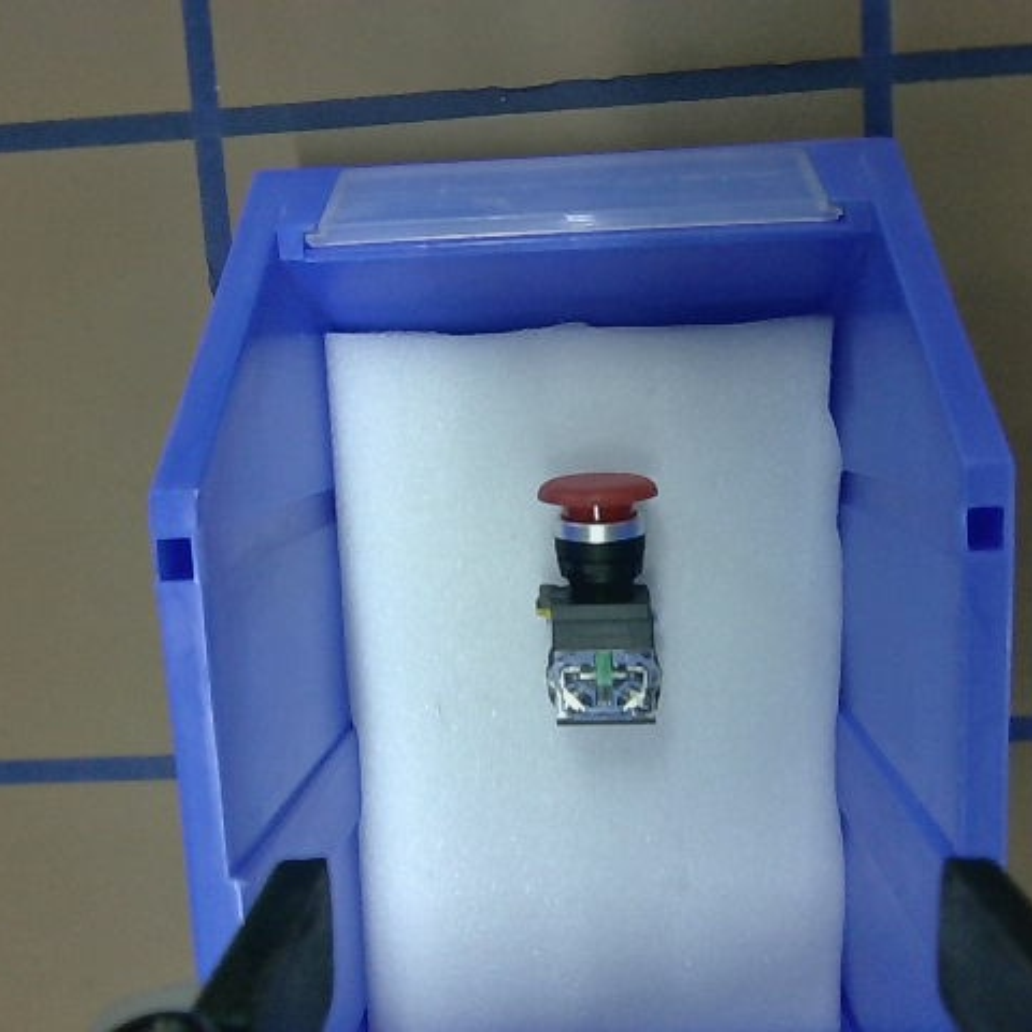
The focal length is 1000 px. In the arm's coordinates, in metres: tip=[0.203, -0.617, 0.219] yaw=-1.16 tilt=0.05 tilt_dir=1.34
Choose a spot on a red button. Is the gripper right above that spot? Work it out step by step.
Red button: pixel (598, 603)
Going straight down, the gripper lands at: (628, 660)
Offset right in the image ~ -0.009 m
Offset up in the image ~ 0.018 m
Image right, in the arm's axes = (cos(yaw), sin(yaw)) = (cos(-1.16), sin(-1.16)) = (0.399, -0.917)
Image up, in the arm's axes = (-sin(yaw), cos(yaw)) = (0.917, 0.399)
Move = offset right * image right + offset up * image up = -0.009 * (0.399, -0.917) + 0.018 * (0.917, 0.399) = (0.013, 0.015) m
Target = tip + move = (0.203, -0.617) + (0.013, 0.015) = (0.216, -0.602) m
Distance to move = sqrt(0.013**2 + 0.015**2) = 0.01985 m
Lined up (within 0.02 m)? 0.01985 < 0.02, so yes
